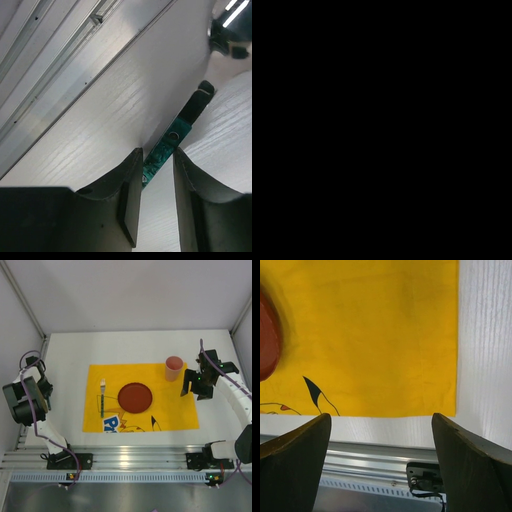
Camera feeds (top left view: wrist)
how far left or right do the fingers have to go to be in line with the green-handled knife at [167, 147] 6 millimetres right
